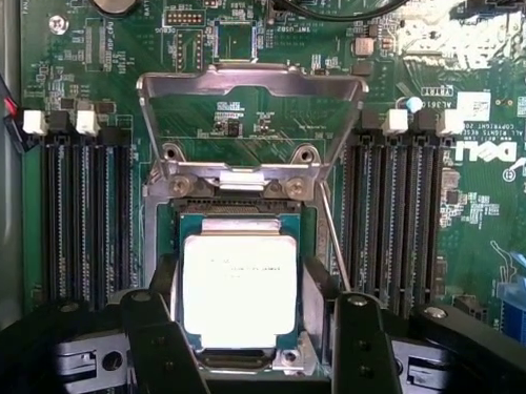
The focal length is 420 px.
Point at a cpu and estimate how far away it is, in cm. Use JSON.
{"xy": [240, 292], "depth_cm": 14.6}
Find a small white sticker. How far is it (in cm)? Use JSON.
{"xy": [471, 105], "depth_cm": 16.6}
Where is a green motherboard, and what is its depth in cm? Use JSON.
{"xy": [71, 58], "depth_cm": 17.2}
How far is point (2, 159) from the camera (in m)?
0.166
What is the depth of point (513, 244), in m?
0.169
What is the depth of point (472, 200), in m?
0.169
